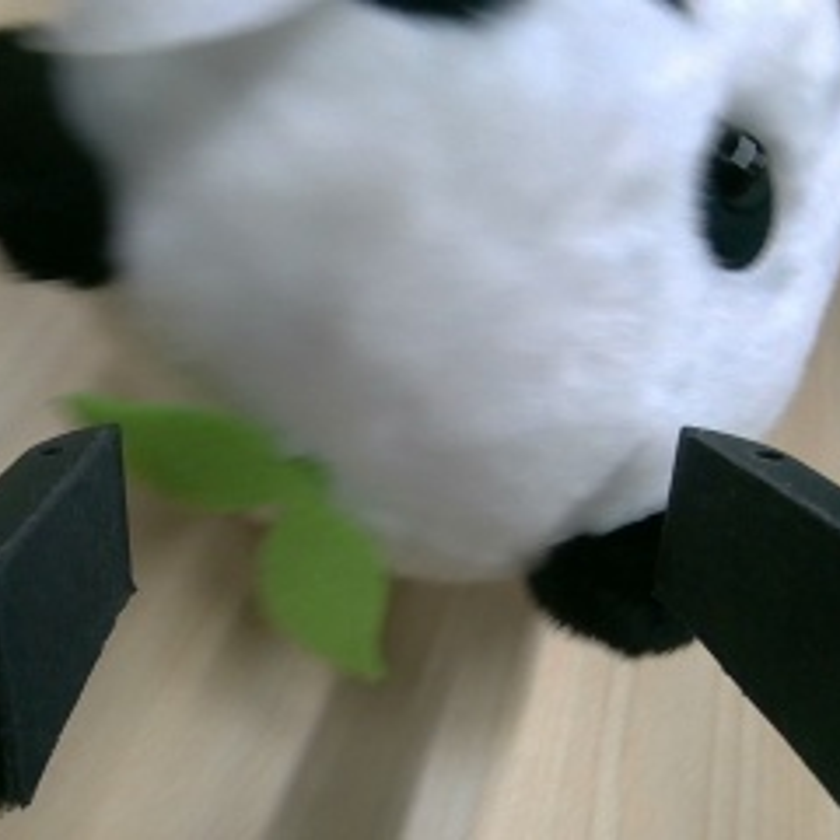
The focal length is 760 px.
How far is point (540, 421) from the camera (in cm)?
9.5
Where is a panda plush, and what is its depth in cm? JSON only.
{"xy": [470, 222], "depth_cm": 8.8}
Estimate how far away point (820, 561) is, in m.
0.063
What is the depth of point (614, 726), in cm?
14.9
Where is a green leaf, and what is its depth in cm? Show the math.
Pixel: (327, 579)
Edges: (319, 652), (330, 506)
Size in the image = sqrt((330 - 319)^2 + (652 - 506)^2) = 146 px
Physical size: about 2.1 cm
Distance = focal length * physical size / size in the image = 760 * 2.1 / 146 = 10.9 cm
